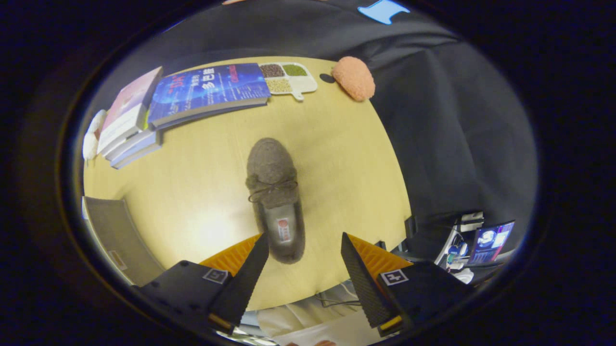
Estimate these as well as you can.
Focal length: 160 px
Operator: Depth from the camera, the blue book at pixel [206, 92] as reference: is the small square black-and-white coded marker at pixel [217, 275] farther or closer?
Robot: closer
Operator: which way must the blue book at pixel [206, 92] travel sideways to end up centred in the photo?
Robot: right
Operator: Does the small square black-and-white coded marker at pixel [217, 275] lie farther from the camera than the grey fuzzy shoe at pixel [270, 169], or closer to it?
Robot: closer
Operator: From this view, does the grey fuzzy shoe at pixel [270, 169] appear wider than 1.9 inches? Reply YES or NO.
Robot: YES
